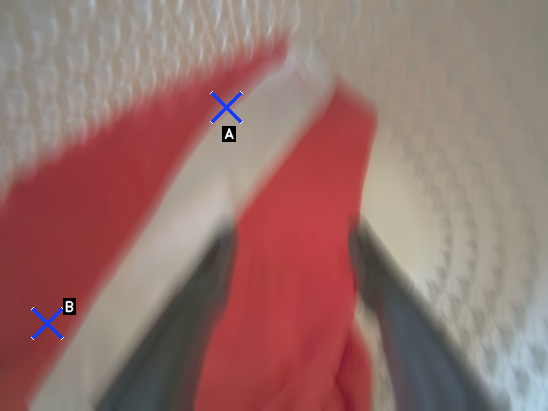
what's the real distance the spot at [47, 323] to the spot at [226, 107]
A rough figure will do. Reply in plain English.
Best guess: 13 cm.

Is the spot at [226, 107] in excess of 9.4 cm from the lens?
yes

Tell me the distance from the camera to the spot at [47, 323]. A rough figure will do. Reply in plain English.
Maybe 14 cm.

